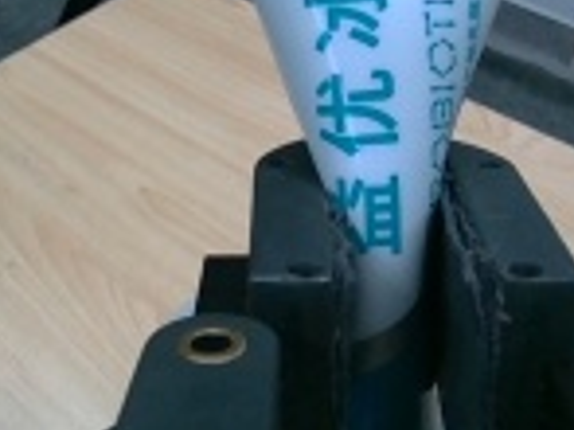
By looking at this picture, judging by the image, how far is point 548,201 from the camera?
0.463 m

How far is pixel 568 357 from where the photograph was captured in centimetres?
7.3

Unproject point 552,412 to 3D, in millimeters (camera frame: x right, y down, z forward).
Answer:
(24, 18, 77)

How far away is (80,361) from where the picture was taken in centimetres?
39.7

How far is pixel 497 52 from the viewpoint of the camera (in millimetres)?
1569

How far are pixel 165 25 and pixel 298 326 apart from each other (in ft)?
1.746

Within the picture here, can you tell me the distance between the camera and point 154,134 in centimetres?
50.5

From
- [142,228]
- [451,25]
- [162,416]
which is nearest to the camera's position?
[162,416]

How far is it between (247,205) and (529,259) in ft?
1.277

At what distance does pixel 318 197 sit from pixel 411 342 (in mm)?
20

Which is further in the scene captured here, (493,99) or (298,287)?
(493,99)

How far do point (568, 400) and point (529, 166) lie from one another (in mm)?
428

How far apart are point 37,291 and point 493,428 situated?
0.375 metres

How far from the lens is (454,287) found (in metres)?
0.086

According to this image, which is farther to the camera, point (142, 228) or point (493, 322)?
point (142, 228)

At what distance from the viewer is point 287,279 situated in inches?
3.00

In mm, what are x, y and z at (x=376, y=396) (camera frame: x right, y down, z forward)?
(10, 20, 95)

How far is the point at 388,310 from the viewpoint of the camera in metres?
0.093

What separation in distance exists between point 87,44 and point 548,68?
1156 mm

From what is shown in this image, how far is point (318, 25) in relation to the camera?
0.083 m

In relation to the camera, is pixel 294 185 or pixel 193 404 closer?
pixel 193 404

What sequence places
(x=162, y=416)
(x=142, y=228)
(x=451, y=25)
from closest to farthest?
(x=162, y=416) < (x=451, y=25) < (x=142, y=228)

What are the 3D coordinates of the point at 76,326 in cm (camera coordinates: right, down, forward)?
(-10.0, 5.2, 41.1)
